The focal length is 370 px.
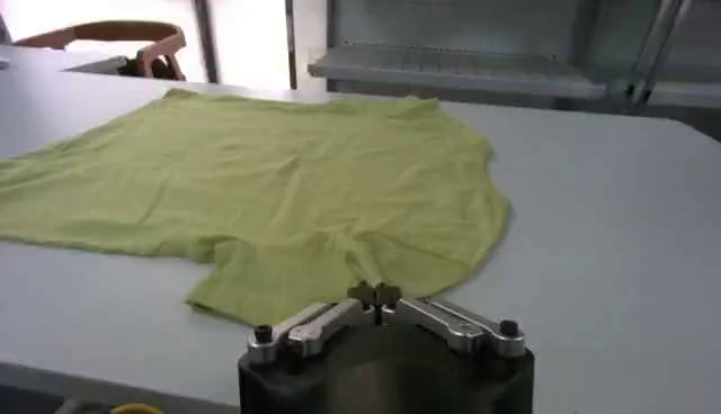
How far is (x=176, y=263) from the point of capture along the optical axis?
307 mm

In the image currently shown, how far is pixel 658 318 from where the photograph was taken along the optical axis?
27.2 cm

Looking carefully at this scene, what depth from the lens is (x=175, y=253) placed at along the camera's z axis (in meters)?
0.314
